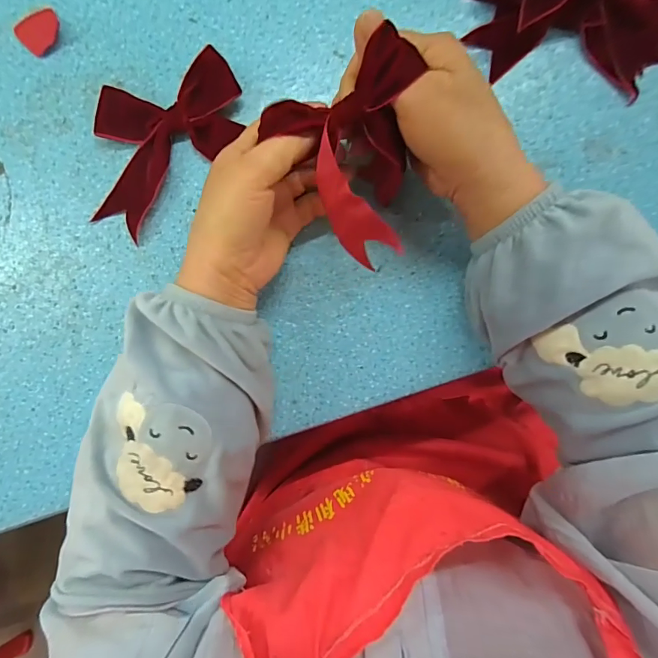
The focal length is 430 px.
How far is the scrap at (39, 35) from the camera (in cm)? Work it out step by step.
Edges: (20, 43), (57, 15)
Real size ≈ 3.7 cm
Size in the image = sqrt((57 - 20)^2 + (43 - 15)^2) = 46 px
Distance from the camera = focal length * real size / size in the image = 430 * 3.7 / 46 = 34.6 cm
